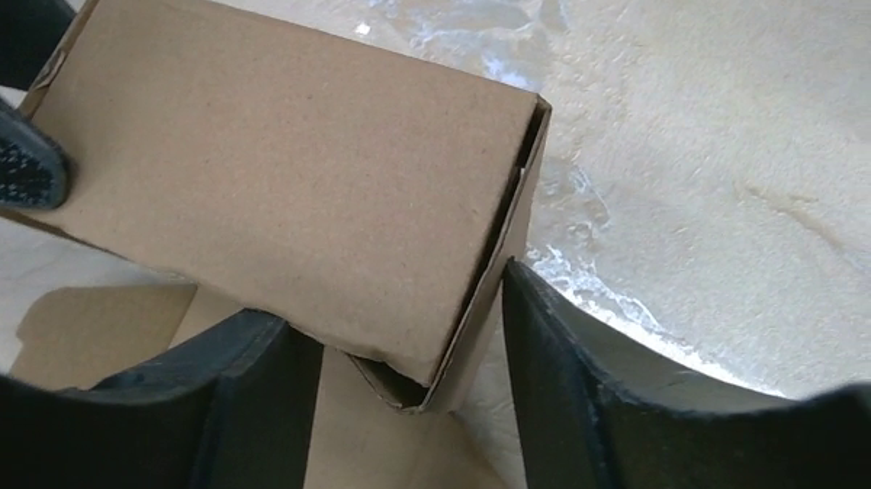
Input: What lateral correction lines the TCP up with the box seen at (340, 183)?
Output: The left-right offset of the box seen at (340, 183) with respect to the end effector is 0.5 inches to the left.
